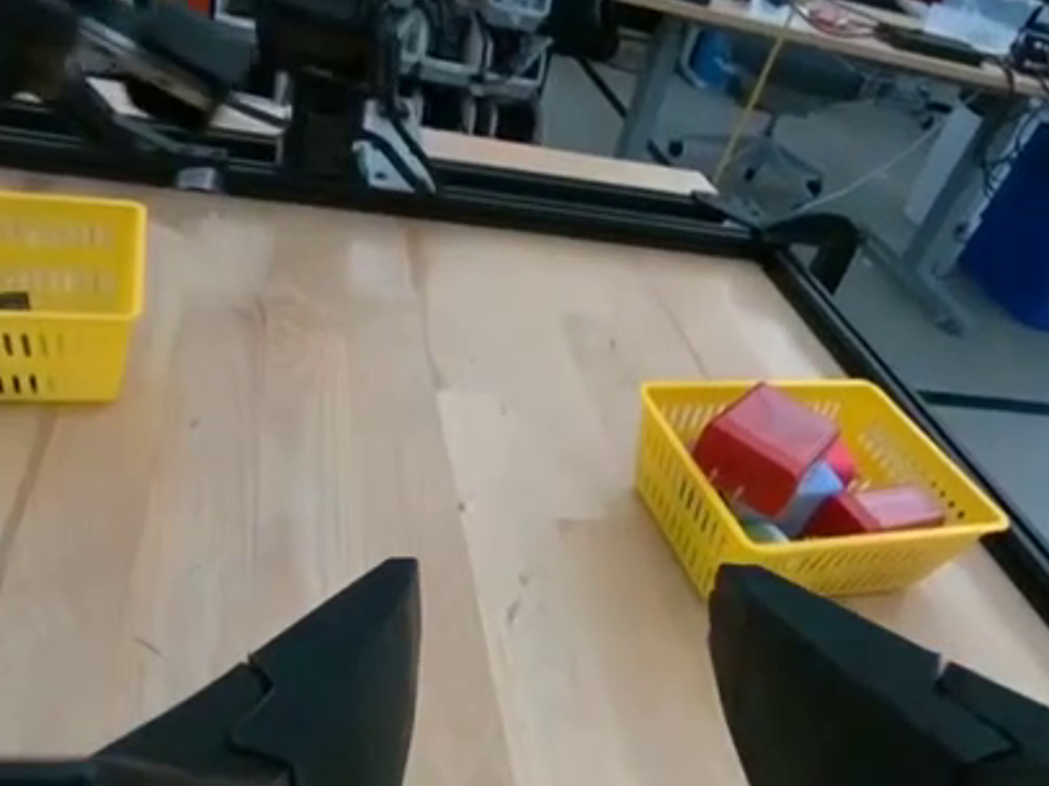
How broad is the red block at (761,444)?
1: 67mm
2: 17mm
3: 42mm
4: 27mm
3

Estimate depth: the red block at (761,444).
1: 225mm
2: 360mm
2

